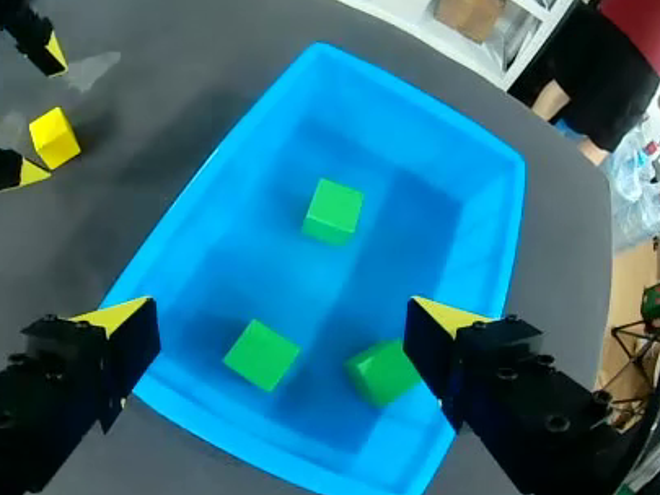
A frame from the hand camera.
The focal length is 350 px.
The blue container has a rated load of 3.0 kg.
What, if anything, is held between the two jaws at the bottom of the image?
Nothing is held between the two jaws, which are spread wide apart.
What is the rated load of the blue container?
The rated load of the blue container is 3.0 kg.
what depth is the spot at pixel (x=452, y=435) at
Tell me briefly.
It's 13.9cm away.
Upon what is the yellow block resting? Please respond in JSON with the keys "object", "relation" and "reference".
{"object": "yellow block", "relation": "on", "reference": "grey table"}
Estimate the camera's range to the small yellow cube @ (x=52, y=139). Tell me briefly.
Somewhere near 17.8cm.
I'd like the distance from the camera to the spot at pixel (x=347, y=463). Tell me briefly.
Roughly 18.8cm from the viewpoint.
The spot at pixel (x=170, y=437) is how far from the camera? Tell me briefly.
Somewhere near 17.4cm.
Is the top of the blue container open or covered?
Open at the top
